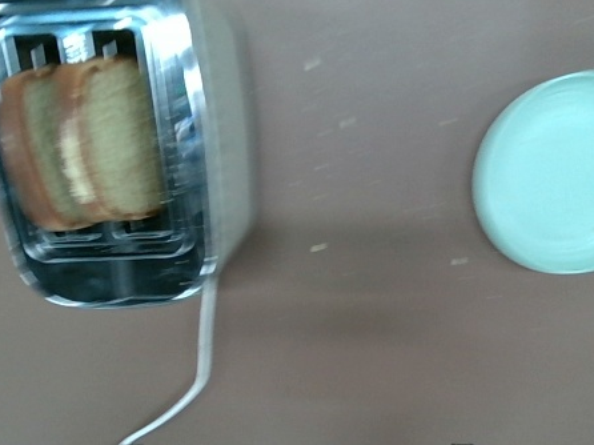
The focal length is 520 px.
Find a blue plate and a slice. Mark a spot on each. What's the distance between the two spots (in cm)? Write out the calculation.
Blue plate: at (584, 171), depth ≈ 52.3 cm
Slice: at (27, 120), depth ≈ 30.9 cm
Offset across the image ≈ 44.1 cm
Depth offset = 52.3 − 30.9 = 21.4 cm
Straight-line distance = √(offset across the image² + depth offset²) = √(44.1² + 21.4²) = 49.0 cm
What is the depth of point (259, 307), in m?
0.575
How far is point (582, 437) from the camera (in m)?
0.616
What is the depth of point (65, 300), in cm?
38.4
